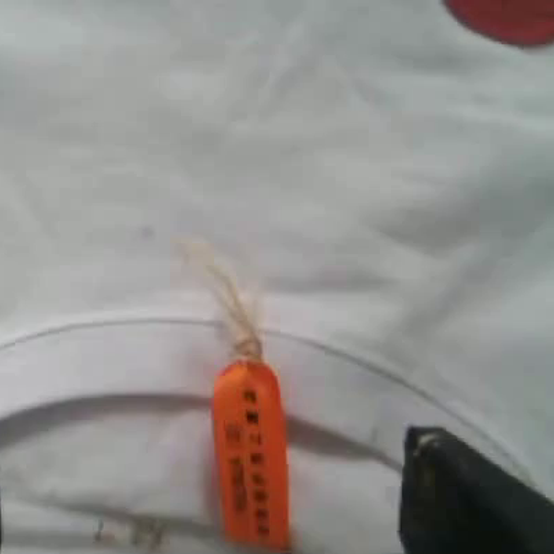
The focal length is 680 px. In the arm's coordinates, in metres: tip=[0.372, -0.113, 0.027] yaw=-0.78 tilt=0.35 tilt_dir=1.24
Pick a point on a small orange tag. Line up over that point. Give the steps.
Small orange tag: at (249, 413)
Going straight down, the gripper lands at: (220, 435)
Gap right in the picture ≈ 0.006 m
Gap up in the picture ≈ 0.006 m
Picture right, in the arm's axes = (cos(yaw), sin(yaw)) = (cos(-0.78), sin(-0.78)) = (0.711, -0.703)
Picture up, in the arm's axes = (-sin(yaw), cos(yaw)) = (0.703, 0.711)
Move = gap right × picture right + gap up × picture up = 0.006 × (0.711, -0.703) + 0.006 × (0.703, 0.711) = (0.008, 0.000) m
Target = tip + move = (0.372, -0.113) + (0.008, 0.000) = (0.380, -0.113) m
Length of the move = √(0.008² + 0.000²) = 0.008 m
Lined up before moving (within 0.02 m)? 0.008 < 0.02, so yes
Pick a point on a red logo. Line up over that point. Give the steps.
Red logo: at (513, 21)
Going straight down, the gripper lands at: (220, 435)
Gap right in the picture ≈ 0.063 m
Gap up in the picture ≈ 0.092 m
Picture right, in the arm's axes = (cos(yaw), sin(yaw)) = (cos(-0.78), sin(-0.78)) = (0.711, -0.703)
Picture up, in the arm's axes = (-sin(yaw), cos(yaw)) = (0.703, 0.711)
Move = gap right × picture right + gap up × picture up = 0.063 × (0.711, -0.703) + 0.092 × (0.703, 0.711) = (0.109, 0.021) m
Target = tip + move = (0.372, -0.113) + (0.109, 0.021) = (0.481, -0.092) m
Length of the move = √(0.109² + 0.021²) = 0.111 m
Lined up before moving (within 0.02 m)? 0.111 ≥ 0.02, so no
